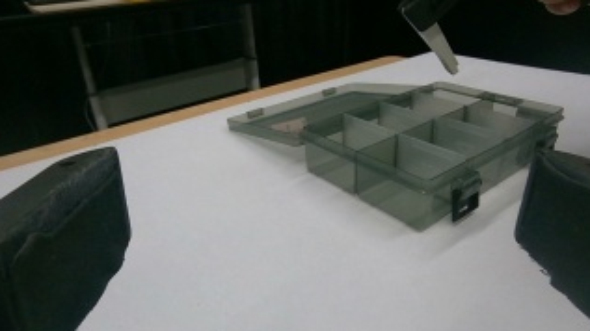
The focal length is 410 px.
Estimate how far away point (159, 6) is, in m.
1.217
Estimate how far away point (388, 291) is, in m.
0.231
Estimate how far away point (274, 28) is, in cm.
199.1
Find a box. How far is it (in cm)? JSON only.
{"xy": [419, 145], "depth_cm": 30.8}
